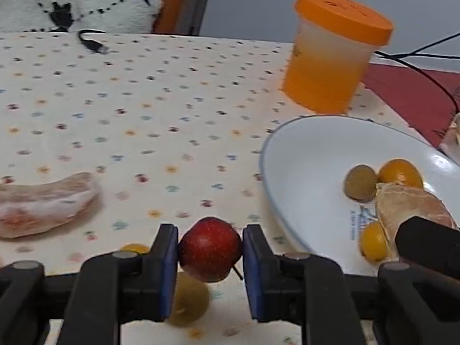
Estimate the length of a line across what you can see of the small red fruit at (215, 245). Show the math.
Physical size ~ 2.1 cm
Edges: (187, 274), (233, 228)
Size in pixels = sqrt((233 - 187)**2 + (274 - 228)**2) = 65 px
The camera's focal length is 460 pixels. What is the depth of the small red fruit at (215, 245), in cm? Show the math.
Depth = focal length * physical size / size in pixels = 460 * 2.1 / 65 = 14.9 cm
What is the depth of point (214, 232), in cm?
14.0
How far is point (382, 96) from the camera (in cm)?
54.2
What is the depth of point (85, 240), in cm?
24.2
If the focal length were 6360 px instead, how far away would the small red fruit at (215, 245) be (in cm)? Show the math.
Depth = focal length * physical size / size in pixels = 6360 * 2.1 / 65 = 205.5 cm
